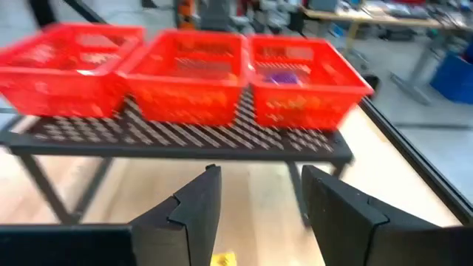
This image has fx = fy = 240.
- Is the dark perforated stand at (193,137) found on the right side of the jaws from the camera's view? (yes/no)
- no
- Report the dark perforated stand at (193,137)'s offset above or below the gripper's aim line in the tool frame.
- 30 millimetres down
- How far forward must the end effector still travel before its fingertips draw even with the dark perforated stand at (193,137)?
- 123 millimetres
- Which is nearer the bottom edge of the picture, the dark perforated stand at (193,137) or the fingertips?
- the fingertips
